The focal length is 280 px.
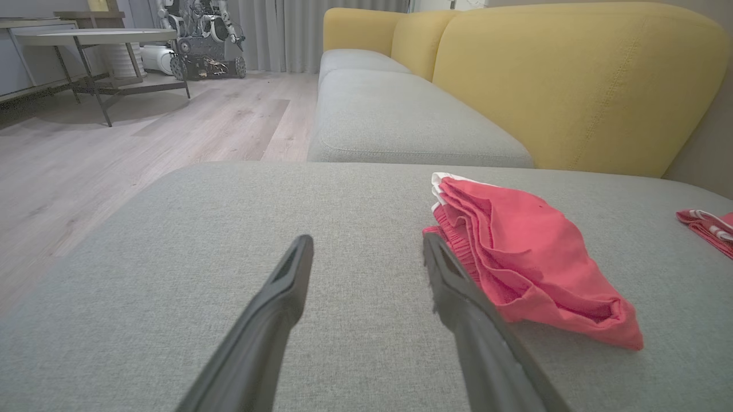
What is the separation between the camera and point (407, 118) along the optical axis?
73.8cm

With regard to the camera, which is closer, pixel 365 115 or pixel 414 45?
pixel 365 115

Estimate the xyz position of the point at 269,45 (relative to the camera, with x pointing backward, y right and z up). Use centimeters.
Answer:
(-316.9, -111.4, 199.2)

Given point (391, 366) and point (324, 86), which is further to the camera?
point (324, 86)

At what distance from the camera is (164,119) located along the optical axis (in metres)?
1.679

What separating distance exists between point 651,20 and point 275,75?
3.300 meters

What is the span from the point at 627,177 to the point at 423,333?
593 millimetres

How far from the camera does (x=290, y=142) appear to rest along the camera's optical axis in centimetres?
151.1

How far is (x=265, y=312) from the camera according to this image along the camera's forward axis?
7.1cm

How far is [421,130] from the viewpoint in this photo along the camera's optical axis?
2.272 ft

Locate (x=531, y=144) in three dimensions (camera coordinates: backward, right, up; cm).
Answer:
(-75.9, 45.2, 20.3)

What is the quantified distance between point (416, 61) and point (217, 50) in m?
2.144

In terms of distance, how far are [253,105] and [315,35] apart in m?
1.722

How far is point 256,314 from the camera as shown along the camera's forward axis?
70 mm

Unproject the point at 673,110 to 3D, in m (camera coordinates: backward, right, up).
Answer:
(-0.568, 0.667, 0.234)

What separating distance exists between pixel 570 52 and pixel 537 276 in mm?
726

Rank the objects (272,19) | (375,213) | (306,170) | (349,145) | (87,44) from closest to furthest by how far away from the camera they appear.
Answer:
(375,213) → (306,170) → (349,145) → (87,44) → (272,19)

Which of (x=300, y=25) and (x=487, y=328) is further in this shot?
(x=300, y=25)

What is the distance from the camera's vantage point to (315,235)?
29.7cm

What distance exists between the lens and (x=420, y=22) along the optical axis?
1706mm

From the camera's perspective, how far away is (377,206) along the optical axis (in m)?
0.347

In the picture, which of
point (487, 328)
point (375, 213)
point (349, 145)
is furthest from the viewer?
point (349, 145)

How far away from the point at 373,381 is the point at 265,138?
5.123 ft
